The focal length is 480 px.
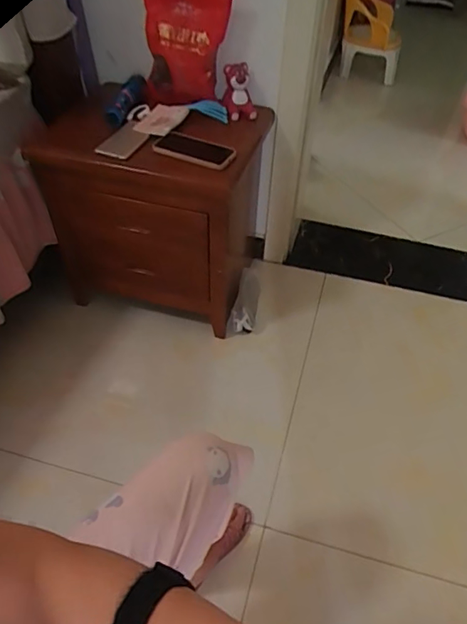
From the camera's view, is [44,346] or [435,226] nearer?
[44,346]

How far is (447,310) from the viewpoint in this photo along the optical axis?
4.334ft

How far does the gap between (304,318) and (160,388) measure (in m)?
0.431

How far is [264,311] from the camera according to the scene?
130.1 cm

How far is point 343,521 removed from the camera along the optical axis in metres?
0.934

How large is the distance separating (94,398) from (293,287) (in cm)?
62.8

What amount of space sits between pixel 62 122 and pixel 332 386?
88.1 centimetres

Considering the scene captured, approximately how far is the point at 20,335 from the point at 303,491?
2.365 feet

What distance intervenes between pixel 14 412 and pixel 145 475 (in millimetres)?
649

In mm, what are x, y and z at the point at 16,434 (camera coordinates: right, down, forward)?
(-475, 268, 1043)

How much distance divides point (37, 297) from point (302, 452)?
2.363ft

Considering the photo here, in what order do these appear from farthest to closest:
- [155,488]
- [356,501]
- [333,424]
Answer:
[333,424] → [356,501] → [155,488]

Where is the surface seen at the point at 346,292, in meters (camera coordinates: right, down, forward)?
(0.320, -0.053, 1.337)

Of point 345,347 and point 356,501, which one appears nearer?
point 356,501

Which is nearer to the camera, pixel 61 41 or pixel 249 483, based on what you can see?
pixel 249 483

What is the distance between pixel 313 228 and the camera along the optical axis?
159.7cm

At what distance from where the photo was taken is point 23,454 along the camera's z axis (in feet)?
3.363

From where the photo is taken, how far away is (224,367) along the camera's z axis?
1.175 m

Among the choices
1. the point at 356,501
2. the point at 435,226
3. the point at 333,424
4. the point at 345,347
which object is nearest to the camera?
the point at 356,501

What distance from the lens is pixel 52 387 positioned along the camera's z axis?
3.609ft

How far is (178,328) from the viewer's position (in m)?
1.272

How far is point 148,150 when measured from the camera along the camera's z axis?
0.986m

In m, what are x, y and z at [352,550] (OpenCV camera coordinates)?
(0.230, 0.460, 0.895)
